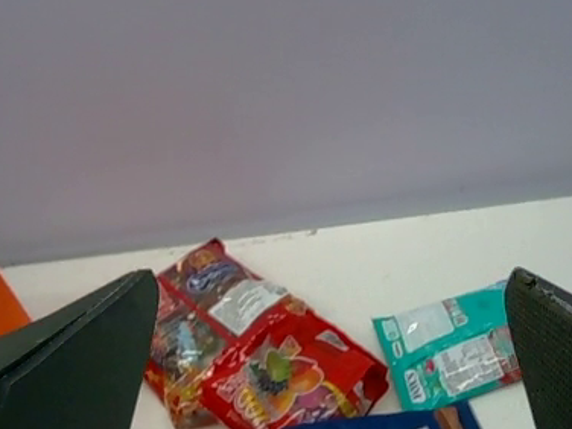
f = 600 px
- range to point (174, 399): 26 inches
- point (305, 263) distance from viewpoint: 33 inches
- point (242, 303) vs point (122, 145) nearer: Point (242, 303)
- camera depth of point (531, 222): 30 inches
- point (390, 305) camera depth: 29 inches
